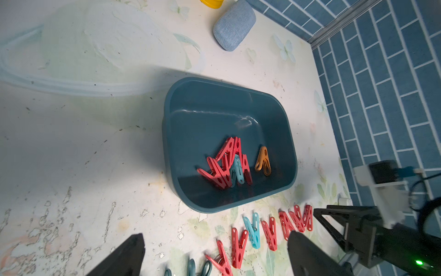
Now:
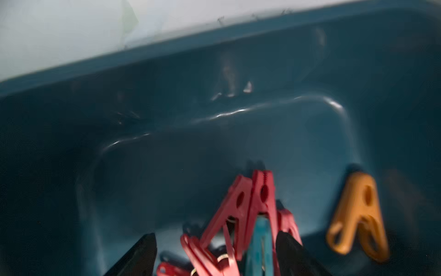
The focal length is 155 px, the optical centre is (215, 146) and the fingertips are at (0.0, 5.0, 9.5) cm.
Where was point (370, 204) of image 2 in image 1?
[266, 155]
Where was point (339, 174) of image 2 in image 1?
[257, 147]
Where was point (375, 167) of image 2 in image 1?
[266, 144]
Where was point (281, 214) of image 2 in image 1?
[242, 154]
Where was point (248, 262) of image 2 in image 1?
[232, 169]
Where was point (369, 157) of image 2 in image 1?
[265, 141]
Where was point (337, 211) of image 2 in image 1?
[257, 158]
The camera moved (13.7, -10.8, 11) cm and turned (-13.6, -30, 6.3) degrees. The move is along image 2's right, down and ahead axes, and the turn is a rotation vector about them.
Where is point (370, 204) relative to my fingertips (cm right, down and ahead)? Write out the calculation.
Same point in image 1: (266, 155)
Lens distortion: small
With the camera's turn undone = (266, 155) rotated by (13.6, 30, -6.3) degrees = (390, 98)
Parallax in y = 98 − 204 = -106 px
Pixels from centre = 98 − 146 = -48 px
Depth = (focal length × move down − pixels from centre × move ahead) / parallax = (155 × (-10.8) − (-48) × 11) / (-106) = (-1674 − (-528)) / (-106) = -1146 / (-106) = 10.8 cm
Right of the camera ≈ 10.9 cm
Down from the camera ≈ 3.8 cm
From the fingertips = (right, down, depth) − fingertips = (10.9, 3.8, 10.8) − (0.0, 5.0, 9.5) = (10.9, -1.2, 1.3) cm
Would closing now pinch that exact spot? no
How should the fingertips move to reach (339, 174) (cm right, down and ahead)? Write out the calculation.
Same point in image 1: (257, 147)
Lens distortion: small
With the camera's turn undone = (257, 147) rotated by (13.6, 30, -6.3) degrees = (373, 89)
Parallax in y = 89 − 174 = -85 px
Pixels from centre = 89 − 146 = -57 px
Depth = (focal length × move down − pixels from centre × move ahead) / parallax = (155 × (-10.8) − (-57) × 11) / (-85) = (-1674 − (-627)) / (-85) = -1047 / (-85) = 12.3 cm
Right of the camera ≈ 9.9 cm
Down from the camera ≈ 2.0 cm
From the fingertips = (right, down, depth) − fingertips = (9.9, 2.0, 12.3) − (0.0, 5.0, 9.5) = (9.9, -3.0, 2.8) cm
Would closing now pinch that exact spot? no
